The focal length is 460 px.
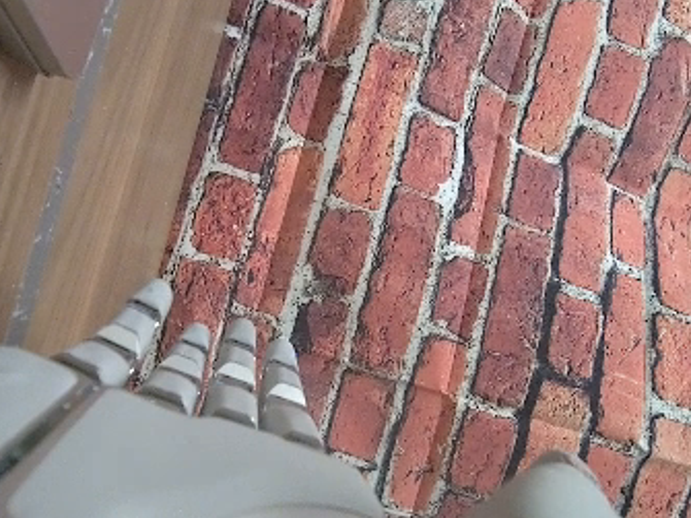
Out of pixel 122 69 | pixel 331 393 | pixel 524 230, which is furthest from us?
pixel 524 230

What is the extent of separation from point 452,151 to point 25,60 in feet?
1.54

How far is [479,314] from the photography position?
20.96 inches

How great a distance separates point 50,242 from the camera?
8.73 inches

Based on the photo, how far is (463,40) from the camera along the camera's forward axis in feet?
1.92

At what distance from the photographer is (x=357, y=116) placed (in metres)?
0.54

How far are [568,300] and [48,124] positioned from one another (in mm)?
533

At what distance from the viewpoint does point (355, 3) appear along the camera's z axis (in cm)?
56.8

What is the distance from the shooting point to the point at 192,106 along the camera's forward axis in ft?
1.50

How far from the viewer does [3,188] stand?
0.17 metres

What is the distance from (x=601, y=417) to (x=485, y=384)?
0.13m

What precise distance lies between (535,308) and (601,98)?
0.26 meters

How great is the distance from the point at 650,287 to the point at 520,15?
0.34 meters

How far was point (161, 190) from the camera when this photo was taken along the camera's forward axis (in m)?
0.41

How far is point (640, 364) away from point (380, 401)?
0.30m

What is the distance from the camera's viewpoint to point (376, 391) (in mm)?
504

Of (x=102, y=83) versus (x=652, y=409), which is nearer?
(x=102, y=83)

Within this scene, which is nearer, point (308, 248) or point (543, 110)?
point (308, 248)

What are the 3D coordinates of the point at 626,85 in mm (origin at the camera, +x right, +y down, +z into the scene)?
(336, -190, 630)

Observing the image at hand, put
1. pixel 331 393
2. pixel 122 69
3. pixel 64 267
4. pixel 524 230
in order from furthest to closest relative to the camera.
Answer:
pixel 524 230 → pixel 331 393 → pixel 122 69 → pixel 64 267

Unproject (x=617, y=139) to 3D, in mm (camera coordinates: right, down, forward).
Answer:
(330, -131, 629)

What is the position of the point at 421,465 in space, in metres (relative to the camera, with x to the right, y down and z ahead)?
(0.083, 0.214, 0.503)

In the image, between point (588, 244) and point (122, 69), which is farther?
point (588, 244)
